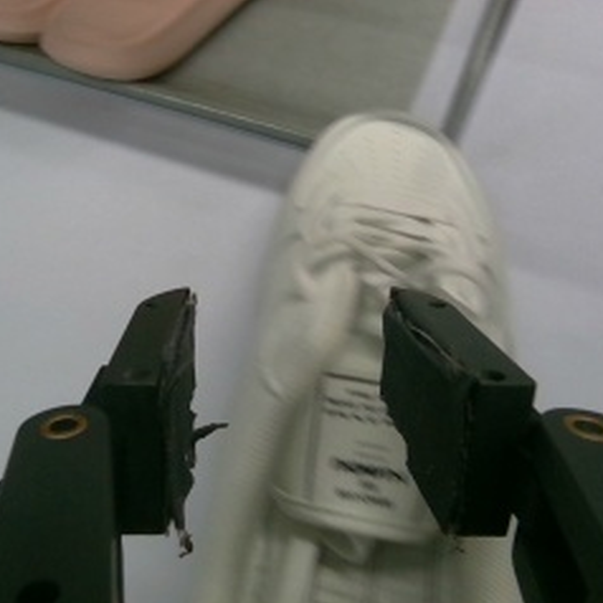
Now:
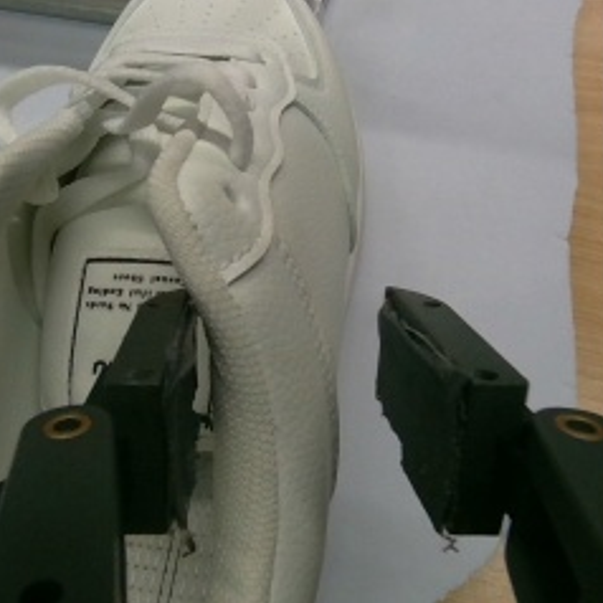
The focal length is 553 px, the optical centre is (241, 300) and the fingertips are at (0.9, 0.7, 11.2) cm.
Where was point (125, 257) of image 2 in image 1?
[354, 376]
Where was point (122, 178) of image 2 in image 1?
[358, 314]
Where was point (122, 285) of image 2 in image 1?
[354, 399]
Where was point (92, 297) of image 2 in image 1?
[329, 406]
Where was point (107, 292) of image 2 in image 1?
[341, 403]
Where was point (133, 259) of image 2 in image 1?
[360, 379]
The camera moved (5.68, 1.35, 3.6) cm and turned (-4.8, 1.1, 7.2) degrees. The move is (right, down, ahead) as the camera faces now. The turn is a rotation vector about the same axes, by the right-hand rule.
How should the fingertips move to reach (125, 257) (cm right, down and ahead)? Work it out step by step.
Same point in image 1: (354, 376)
Lens distortion: small
With the camera's turn undone = (354, 376) rotated by (4.8, -1.1, -7.2) degrees = (348, 315)
Parallax in x = 348 − 125 = 223 px
Pixels from centre = 348 − 241 = 107 px
Depth = (focal length × move right − pixels from centre × move ahead) / parallax = (553 × 5.68 − 107 × 3.6) / 223 = (3141.04 − 385.2) / 223 = 2755.84 / 223 = 12.4 cm
Right of the camera = (x − centre x) × depth / focal length = (125 − 241) × 12.4 / 553 = -2.6 cm
Down from the camera = (y − centre y) × depth / focal length = (257 − 300) × 12.4 / 553 = -1.0 cm
From the fingertips = (right, down, depth) − fingertips = (-2.6, -1.0, 12.4) − (0.9, 0.7, 11.2) = (-3.5, -1.7, 1.2) cm
Between the fingers? no
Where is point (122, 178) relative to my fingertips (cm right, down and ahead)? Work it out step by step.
Same point in image 1: (358, 314)
Lens distortion: small
With the camera's turn undone = (358, 314) rotated by (4.8, -1.1, -7.2) degrees = (345, 254)
Parallax in x = 345 − 122 = 223 px
Pixels from centre = 345 − 241 = 104 px
Depth = (focal length × move right − pixels from centre × move ahead) / parallax = (553 × 5.68 − 104 × 3.6) / 223 = (3141.04 − 374.4) / 223 = 2766.64 / 223 = 12.4 cm
Right of the camera = (x − centre x) × depth / focal length = (122 − 241) × 12.4 / 553 = -2.7 cm
Down from the camera = (y − centre y) × depth / focal length = (178 − 300) × 12.4 / 553 = -2.7 cm
From the fingertips = (right, down, depth) − fingertips = (-2.7, -2.7, 12.4) − (0.9, 0.7, 11.2) = (-3.6, -3.4, 1.2) cm
Between the fingers? no
